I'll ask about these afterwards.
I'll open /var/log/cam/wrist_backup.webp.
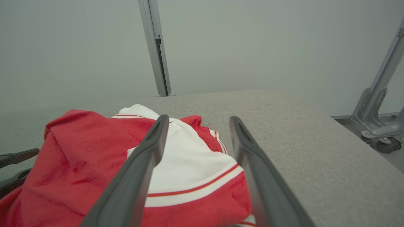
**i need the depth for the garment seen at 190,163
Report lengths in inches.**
7.8

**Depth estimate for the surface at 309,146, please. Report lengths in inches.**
9.6

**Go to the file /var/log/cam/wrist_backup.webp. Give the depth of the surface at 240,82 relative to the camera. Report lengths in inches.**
28.3

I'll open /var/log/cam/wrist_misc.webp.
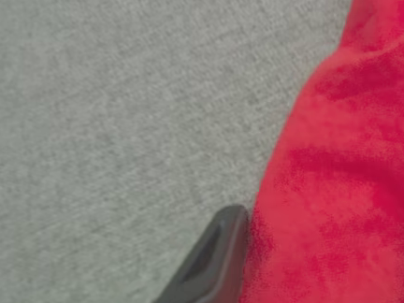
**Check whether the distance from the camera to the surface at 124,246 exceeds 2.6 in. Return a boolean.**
true

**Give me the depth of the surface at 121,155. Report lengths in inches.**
5.0

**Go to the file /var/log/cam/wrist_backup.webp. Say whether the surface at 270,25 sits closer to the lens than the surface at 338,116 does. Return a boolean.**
true

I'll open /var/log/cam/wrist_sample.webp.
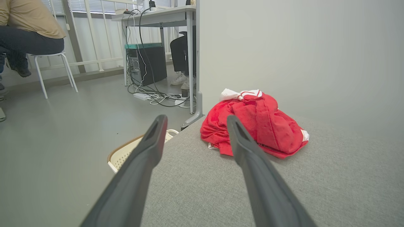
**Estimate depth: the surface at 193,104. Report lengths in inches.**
52.2

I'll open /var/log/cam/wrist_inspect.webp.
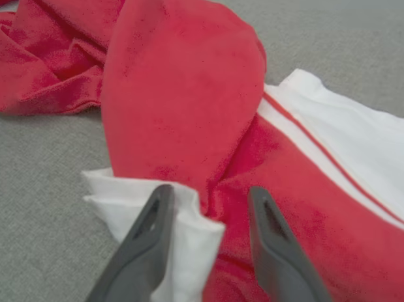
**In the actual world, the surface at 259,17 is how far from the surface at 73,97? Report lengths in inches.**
6.8

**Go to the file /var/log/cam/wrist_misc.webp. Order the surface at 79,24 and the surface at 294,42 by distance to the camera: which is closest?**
surface at 294,42

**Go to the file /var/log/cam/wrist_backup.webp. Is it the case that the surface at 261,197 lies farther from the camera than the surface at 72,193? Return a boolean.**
false

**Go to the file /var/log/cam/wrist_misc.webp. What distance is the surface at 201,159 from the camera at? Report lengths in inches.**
4.6

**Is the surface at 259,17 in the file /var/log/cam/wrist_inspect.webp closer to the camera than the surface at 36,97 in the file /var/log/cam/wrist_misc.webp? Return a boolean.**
false

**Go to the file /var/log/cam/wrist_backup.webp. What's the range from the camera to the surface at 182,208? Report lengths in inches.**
6.3

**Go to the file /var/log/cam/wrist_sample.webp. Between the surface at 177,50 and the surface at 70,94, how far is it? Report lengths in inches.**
62.8

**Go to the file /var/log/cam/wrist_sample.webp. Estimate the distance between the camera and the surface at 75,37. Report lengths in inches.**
90.8

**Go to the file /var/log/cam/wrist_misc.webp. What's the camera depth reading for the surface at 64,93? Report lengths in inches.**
5.8

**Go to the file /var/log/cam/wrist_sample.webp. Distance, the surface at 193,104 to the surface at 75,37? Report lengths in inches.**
94.0

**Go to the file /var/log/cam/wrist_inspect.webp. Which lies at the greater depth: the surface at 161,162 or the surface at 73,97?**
surface at 73,97

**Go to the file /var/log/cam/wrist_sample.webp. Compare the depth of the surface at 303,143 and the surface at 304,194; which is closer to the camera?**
surface at 304,194

